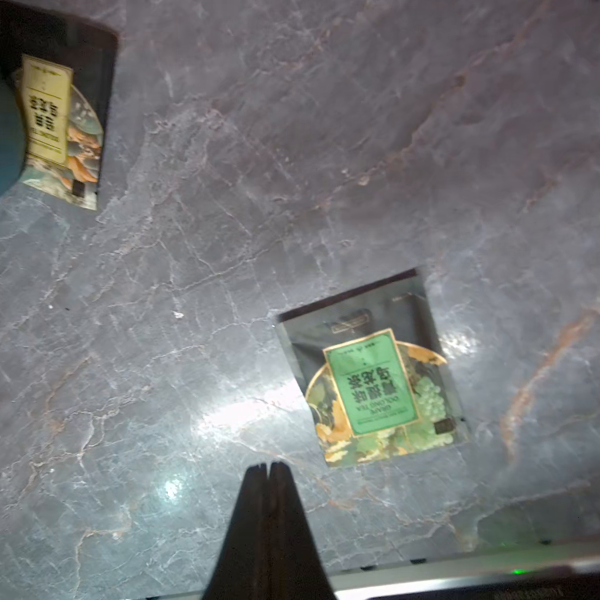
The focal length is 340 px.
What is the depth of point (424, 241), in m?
0.169
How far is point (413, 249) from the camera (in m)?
0.171
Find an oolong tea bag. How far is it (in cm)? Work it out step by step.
Position in the image: (358, 340)
Endpoints: (344, 292), (399, 455)
Span in the image = √((399 - 344)² + (455 - 292)²) = 172 px
Real span ≈ 9.3 cm
Distance = focal length × real span / span in the image = 340 × 9.3 / 172 = 18.4 cm
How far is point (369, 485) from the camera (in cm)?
20.4
